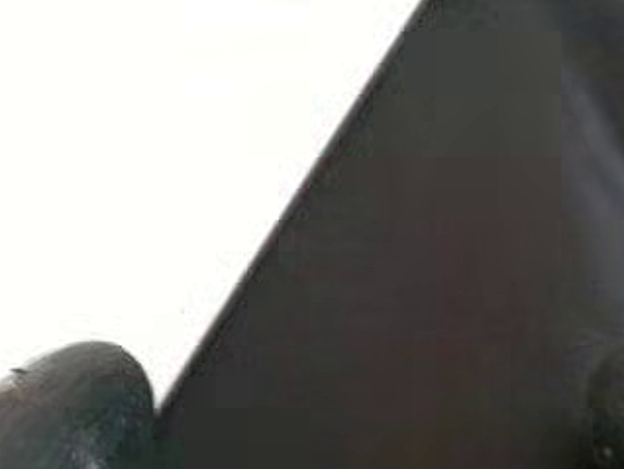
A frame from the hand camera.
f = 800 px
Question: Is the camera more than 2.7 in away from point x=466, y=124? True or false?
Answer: true

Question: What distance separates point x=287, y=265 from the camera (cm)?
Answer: 12.6

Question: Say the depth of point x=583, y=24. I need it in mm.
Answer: 179

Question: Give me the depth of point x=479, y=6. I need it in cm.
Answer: 16.0

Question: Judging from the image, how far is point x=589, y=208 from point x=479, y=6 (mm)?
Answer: 46

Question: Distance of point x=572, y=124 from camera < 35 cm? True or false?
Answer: true

